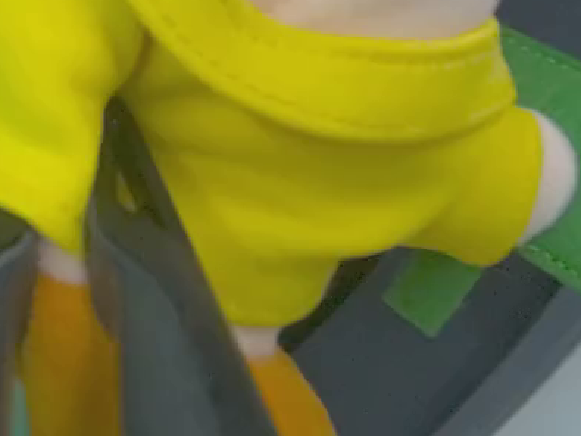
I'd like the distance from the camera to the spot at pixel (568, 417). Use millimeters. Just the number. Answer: 277
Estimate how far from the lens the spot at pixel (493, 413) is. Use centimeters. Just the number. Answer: 23.8
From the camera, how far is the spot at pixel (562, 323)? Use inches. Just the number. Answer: 8.7
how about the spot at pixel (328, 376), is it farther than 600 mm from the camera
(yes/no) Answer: no
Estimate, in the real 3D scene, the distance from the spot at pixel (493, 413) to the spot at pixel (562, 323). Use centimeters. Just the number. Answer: 3.5
